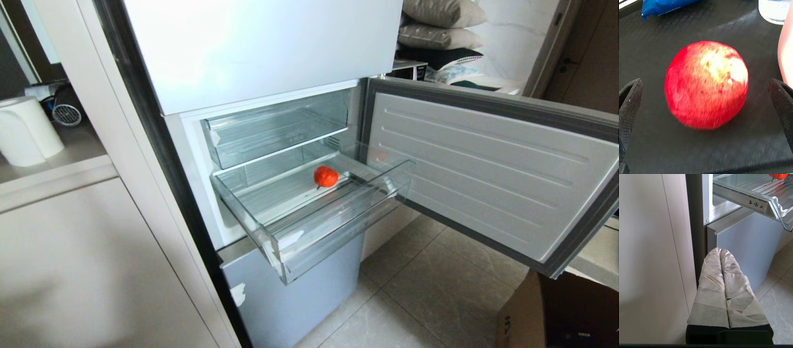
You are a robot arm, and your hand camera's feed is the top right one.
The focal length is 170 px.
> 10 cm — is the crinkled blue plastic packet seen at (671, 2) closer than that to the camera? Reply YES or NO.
NO
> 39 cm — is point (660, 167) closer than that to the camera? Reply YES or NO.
YES
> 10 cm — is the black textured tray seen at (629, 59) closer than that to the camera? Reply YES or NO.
NO
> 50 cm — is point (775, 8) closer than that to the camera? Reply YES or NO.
YES
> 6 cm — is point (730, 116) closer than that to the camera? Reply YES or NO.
NO
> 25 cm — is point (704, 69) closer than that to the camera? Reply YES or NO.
YES
